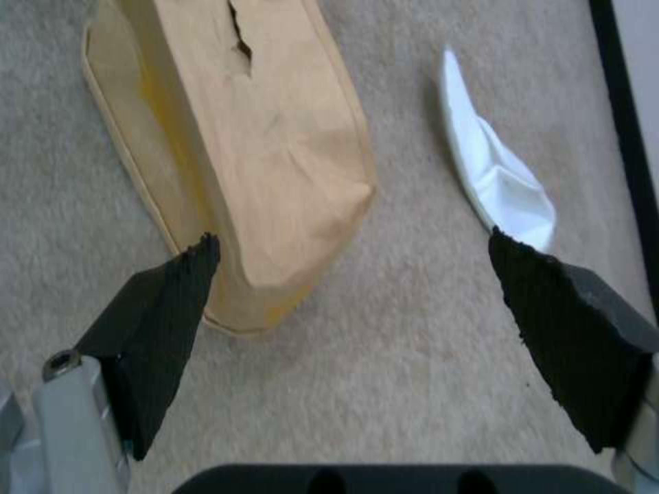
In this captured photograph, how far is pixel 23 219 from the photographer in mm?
156

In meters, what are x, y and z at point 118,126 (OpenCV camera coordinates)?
(-0.111, -0.048, 0.175)

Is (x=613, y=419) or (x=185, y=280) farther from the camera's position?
(x=185, y=280)

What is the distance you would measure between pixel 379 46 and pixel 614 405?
316 millimetres

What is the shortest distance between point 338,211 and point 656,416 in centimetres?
13.5

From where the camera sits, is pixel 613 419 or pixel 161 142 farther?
pixel 161 142

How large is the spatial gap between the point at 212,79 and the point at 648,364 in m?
0.16

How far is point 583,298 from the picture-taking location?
8.3 centimetres

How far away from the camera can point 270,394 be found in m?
0.21

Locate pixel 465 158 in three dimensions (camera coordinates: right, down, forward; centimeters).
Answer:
(14.6, -7.2, 35.7)

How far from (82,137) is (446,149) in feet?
1.10

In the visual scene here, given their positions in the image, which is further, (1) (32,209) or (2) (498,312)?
(2) (498,312)

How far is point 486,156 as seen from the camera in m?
0.38

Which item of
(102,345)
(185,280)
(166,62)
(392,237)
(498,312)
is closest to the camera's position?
(102,345)

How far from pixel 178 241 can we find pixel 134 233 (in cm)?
2.4

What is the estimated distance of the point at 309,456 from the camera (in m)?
0.22

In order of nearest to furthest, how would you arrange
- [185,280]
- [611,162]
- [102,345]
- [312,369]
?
1. [102,345]
2. [185,280]
3. [312,369]
4. [611,162]

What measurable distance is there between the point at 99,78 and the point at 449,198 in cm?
32.0

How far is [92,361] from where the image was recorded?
0.225 ft

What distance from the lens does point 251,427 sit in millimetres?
203

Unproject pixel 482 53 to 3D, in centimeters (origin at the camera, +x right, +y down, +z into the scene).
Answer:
(21.8, -20.7, 47.3)

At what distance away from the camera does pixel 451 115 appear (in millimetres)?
338

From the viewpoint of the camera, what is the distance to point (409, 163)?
1.099 ft
